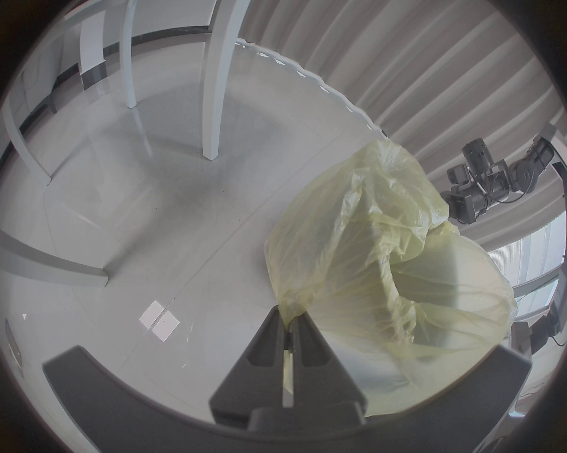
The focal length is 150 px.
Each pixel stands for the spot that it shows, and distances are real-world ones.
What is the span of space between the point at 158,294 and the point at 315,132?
26.41 inches

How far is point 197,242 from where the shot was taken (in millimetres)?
260

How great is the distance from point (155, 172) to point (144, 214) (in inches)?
3.96

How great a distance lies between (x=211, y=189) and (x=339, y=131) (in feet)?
2.07

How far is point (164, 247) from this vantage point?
232mm

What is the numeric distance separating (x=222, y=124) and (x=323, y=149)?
344 mm

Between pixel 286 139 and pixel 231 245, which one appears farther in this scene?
pixel 286 139

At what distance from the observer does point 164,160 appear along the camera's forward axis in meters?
0.28

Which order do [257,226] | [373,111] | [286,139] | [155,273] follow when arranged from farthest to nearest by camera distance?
[373,111]
[286,139]
[257,226]
[155,273]

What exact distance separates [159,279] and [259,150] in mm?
377

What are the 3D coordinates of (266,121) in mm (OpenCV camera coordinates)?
(-60, -343, 439)

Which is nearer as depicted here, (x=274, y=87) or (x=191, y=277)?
(x=191, y=277)

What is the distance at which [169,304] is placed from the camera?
0.670 feet

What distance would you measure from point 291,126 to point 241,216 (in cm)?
38.7

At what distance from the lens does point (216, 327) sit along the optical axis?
223mm

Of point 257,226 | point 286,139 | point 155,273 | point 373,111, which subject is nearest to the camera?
point 155,273

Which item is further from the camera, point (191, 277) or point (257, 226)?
point (257, 226)

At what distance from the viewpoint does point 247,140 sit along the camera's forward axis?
1.255ft

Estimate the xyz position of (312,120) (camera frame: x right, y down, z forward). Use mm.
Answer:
(117, -447, 555)

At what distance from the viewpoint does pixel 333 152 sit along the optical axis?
1.709 feet

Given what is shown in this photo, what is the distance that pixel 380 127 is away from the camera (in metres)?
0.87

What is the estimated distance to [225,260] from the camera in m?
0.27

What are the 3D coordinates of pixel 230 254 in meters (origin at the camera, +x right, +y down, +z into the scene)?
(-0.102, 0.053, 0.277)
